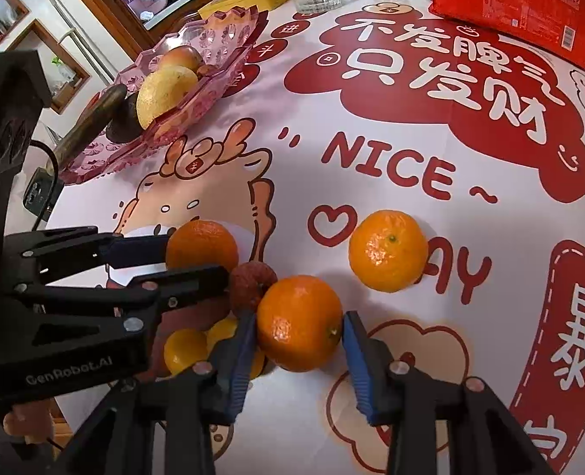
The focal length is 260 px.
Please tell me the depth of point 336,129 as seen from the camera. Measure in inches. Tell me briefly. 7 in or so.
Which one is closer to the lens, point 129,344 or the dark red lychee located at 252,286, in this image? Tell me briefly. Pretty sure it's point 129,344.
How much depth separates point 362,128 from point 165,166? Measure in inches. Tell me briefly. My estimate is 2 in.
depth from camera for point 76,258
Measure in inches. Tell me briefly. Its depth is about 4 in.
